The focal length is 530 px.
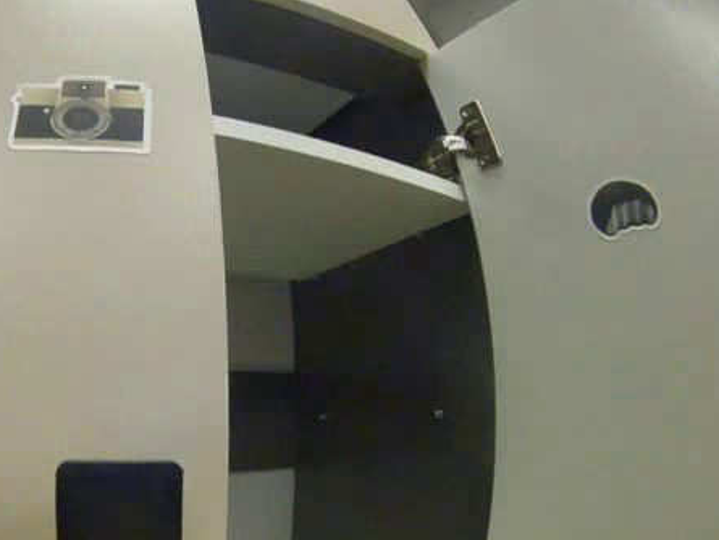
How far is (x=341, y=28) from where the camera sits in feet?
1.292

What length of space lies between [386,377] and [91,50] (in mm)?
381

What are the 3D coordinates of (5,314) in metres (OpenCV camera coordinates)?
(-0.116, 0.014, 0.142)

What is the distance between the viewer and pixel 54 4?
19.6cm

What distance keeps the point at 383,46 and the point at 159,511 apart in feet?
1.426

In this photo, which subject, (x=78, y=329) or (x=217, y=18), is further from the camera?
(x=217, y=18)

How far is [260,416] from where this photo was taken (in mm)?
515

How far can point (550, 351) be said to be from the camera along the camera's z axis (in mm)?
339

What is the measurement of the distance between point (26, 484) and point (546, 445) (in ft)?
1.041

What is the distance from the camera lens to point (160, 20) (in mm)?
229

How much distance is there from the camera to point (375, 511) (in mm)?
444

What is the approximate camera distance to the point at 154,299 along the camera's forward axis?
0.577 feet

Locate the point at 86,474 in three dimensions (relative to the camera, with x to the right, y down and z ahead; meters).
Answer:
(-0.064, 0.057, 0.104)

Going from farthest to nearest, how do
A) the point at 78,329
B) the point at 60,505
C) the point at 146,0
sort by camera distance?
the point at 146,0, the point at 78,329, the point at 60,505

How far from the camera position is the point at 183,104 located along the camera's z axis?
0.215 meters

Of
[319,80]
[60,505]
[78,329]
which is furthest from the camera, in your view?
[319,80]

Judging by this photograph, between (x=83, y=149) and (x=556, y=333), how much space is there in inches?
11.94

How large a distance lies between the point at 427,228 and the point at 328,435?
0.253m

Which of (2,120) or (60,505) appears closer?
(60,505)

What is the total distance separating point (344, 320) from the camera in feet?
1.715

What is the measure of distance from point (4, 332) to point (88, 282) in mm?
37

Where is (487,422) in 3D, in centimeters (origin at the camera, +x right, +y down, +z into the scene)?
(10.5, 12.0, 37.7)

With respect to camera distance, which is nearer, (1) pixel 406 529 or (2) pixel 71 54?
(2) pixel 71 54
